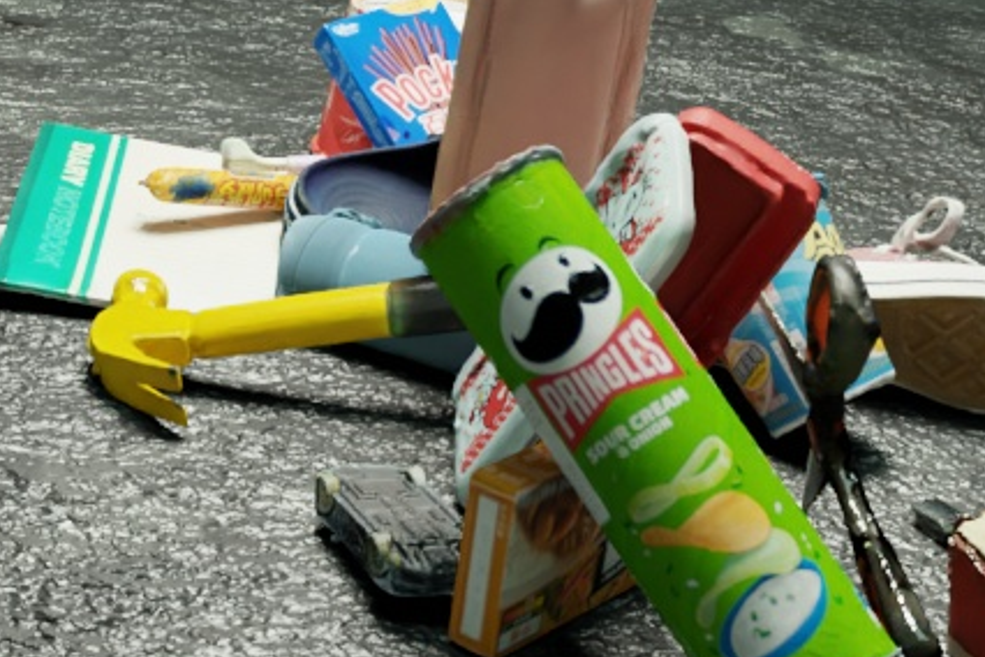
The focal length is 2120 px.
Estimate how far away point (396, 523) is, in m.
0.87
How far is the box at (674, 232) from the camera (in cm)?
91.9
